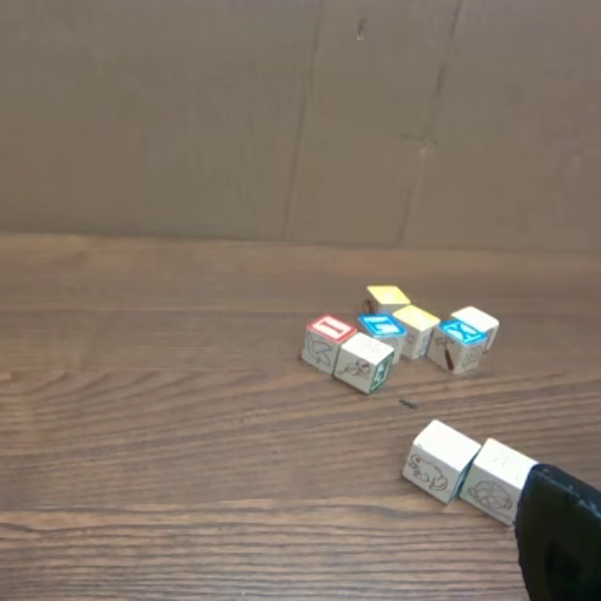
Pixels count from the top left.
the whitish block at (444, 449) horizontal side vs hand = right
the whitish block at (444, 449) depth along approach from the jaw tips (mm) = 174
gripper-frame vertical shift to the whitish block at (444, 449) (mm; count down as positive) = 143
